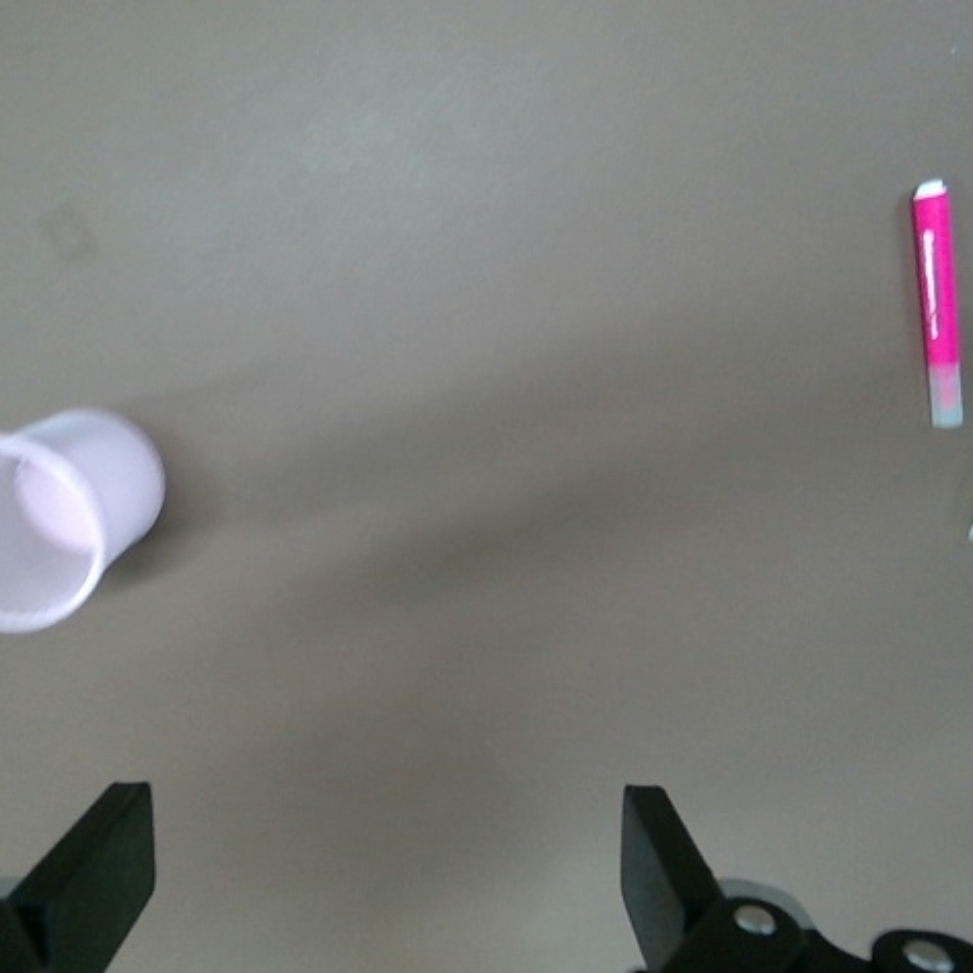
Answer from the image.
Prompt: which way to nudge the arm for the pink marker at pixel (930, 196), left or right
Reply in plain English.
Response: Horizontally, the pink marker at pixel (930, 196) is offset from the gripper to the right.

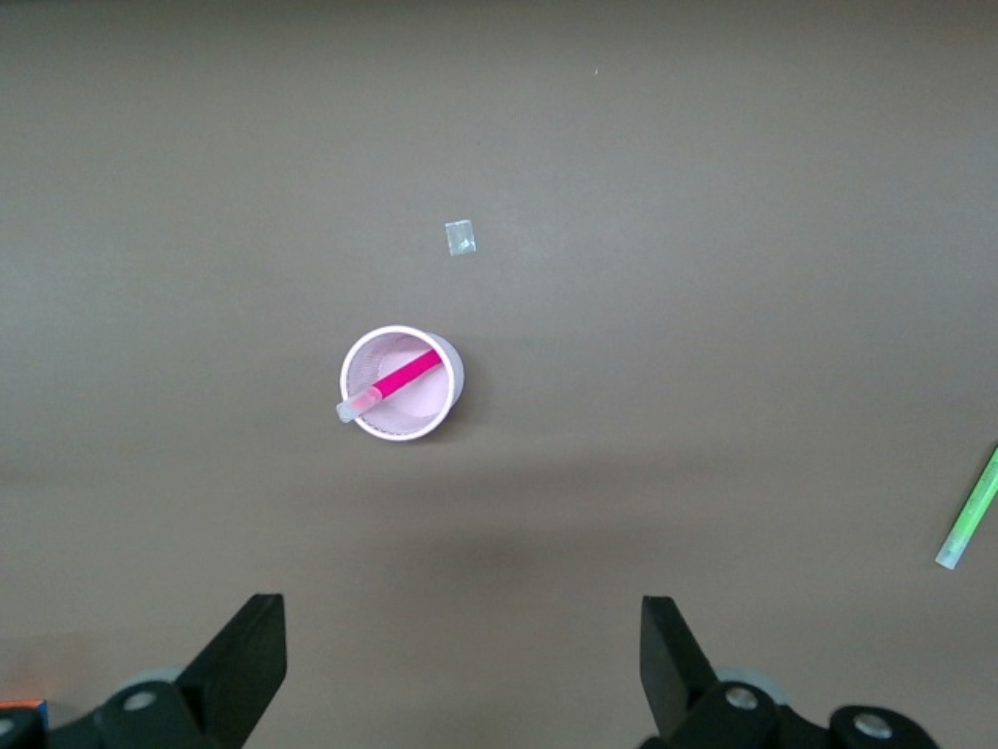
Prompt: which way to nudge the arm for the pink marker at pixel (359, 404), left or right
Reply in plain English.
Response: Horizontally, the pink marker at pixel (359, 404) is offset from the gripper to the left.

